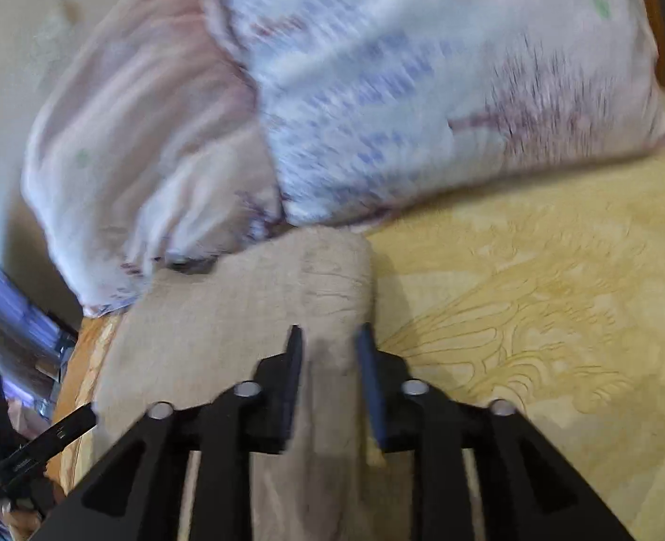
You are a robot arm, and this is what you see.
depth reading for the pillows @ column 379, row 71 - 160mm
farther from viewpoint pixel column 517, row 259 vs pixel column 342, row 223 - pixel column 342, row 223
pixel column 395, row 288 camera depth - 168mm
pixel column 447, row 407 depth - 71mm
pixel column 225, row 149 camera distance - 248mm
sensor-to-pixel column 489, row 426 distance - 64mm
